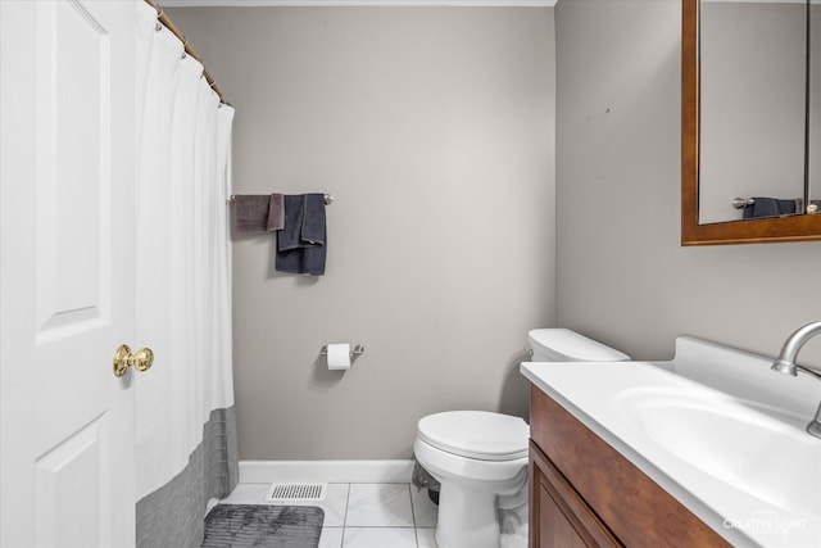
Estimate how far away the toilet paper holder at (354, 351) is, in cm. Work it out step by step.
Edges: (320, 350), (364, 350)
Real size ≈ 22.5 cm
Apparent size = 364 − 320 = 44 px
Focal length ≈ 400 px
Distance = focal length × real size ÷ apparent size = 400 × 22.5 ÷ 44 = 204.5 cm
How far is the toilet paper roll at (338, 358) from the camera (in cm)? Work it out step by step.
Edges: (338, 343), (338, 370)
Real size ≈ 13.2 cm
Apparent size = 370 − 343 = 27 px
Distance = focal length × real size ÷ apparent size = 400 × 13.2 ÷ 27 = 195.6 cm
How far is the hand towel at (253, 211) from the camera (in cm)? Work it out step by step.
Edges: (250, 194), (250, 232)
Real size ≈ 18.5 cm
Apparent size = 232 − 194 = 38 px
Distance = focal length × real size ÷ apparent size = 400 × 18.5 ÷ 38 = 194.7 cm
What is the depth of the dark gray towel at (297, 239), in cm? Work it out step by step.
Edges: (303, 193), (299, 274)
Real size ≈ 39.6 cm
Apparent size = √((303 − 299)² + (274 − 193)²) = 81 px
Distance = focal length × real size ÷ apparent size = 400 × 39.6 ÷ 81 = 195.6 cm
